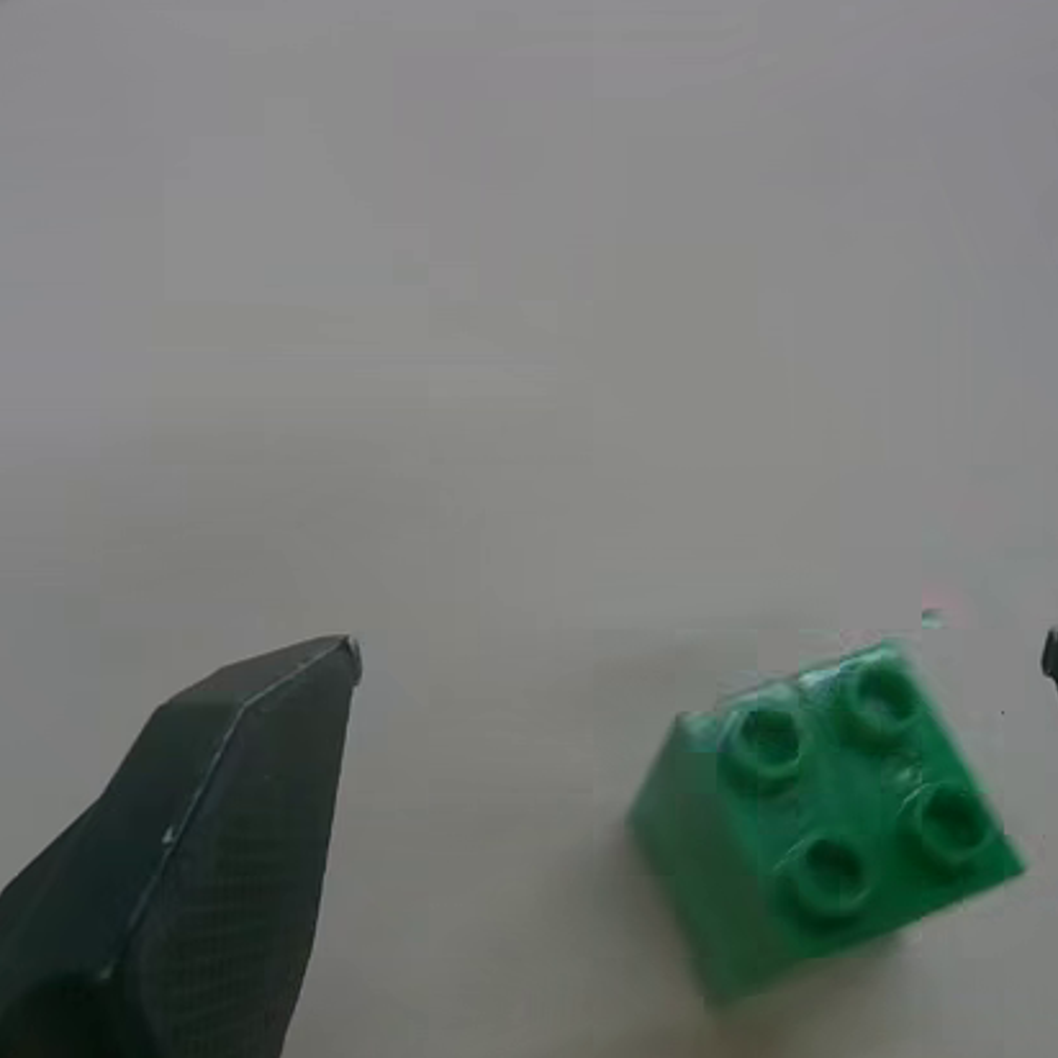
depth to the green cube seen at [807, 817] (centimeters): 11
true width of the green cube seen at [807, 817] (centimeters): 4
